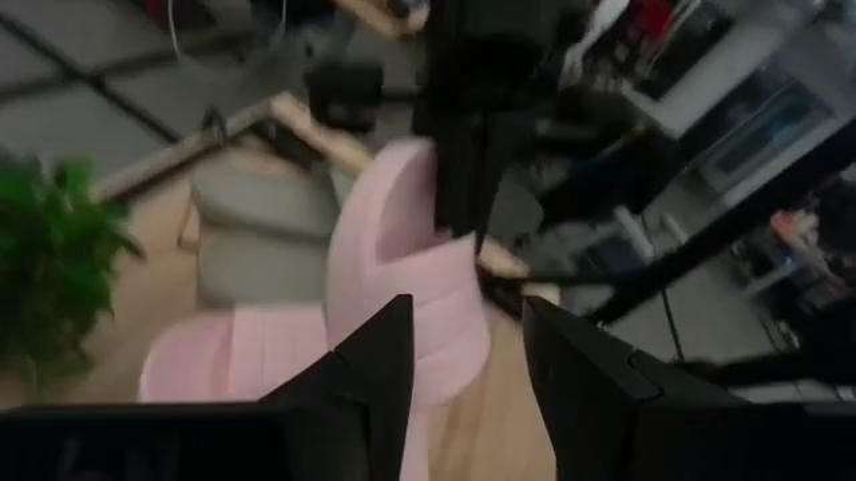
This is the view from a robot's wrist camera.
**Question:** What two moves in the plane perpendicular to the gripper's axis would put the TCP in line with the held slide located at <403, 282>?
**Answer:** The gripper should go 2.3 cm to the left and 2.6 cm down.

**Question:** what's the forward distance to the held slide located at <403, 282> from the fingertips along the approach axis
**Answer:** Looks like 7.7 cm.

